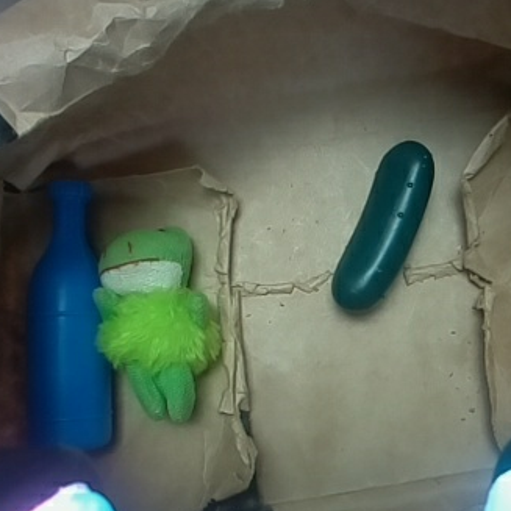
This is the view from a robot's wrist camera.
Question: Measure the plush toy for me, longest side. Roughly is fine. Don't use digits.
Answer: Seven centimetres.

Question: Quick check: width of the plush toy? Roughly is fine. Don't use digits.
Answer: Five centimetres.

